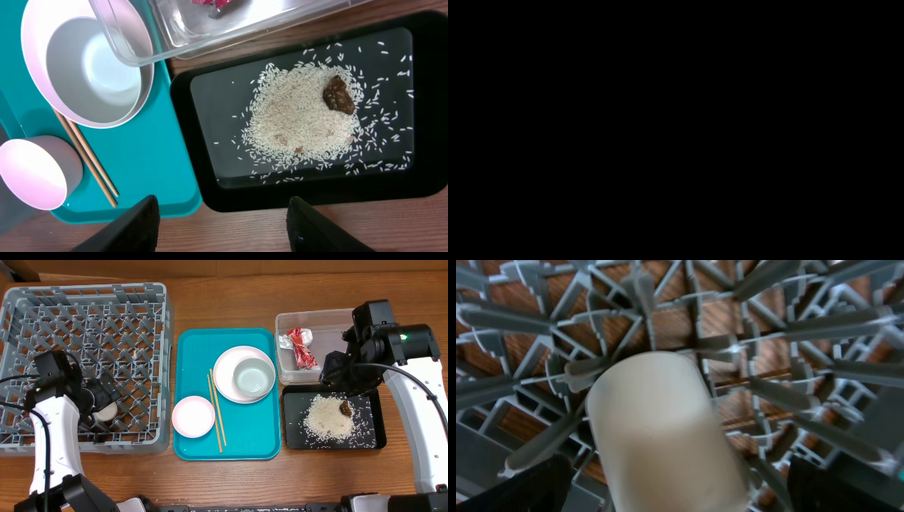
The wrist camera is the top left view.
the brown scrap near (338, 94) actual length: 3.8 centimetres
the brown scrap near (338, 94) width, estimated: 2.6 centimetres
